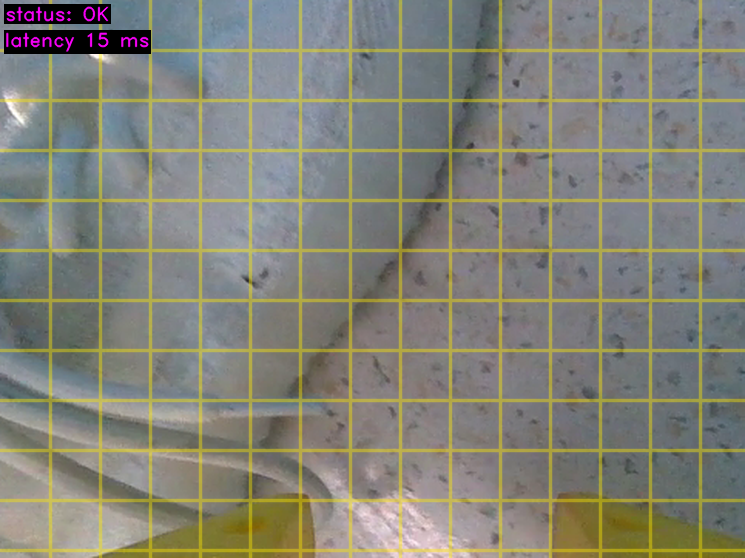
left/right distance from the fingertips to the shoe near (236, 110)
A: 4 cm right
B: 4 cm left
B
